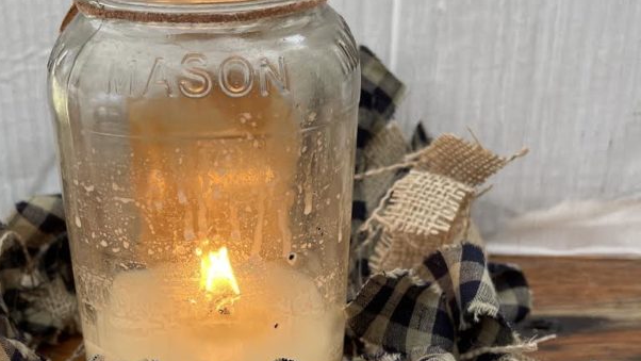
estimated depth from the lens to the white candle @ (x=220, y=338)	49.9 cm
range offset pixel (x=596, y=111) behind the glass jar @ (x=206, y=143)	17.8 cm
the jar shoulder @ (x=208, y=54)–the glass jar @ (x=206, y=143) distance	2.9 cm
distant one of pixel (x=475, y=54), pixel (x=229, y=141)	pixel (x=475, y=54)
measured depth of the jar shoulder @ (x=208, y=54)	47.6 cm
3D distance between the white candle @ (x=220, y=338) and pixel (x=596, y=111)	25.7 cm
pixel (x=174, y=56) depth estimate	47.8 cm
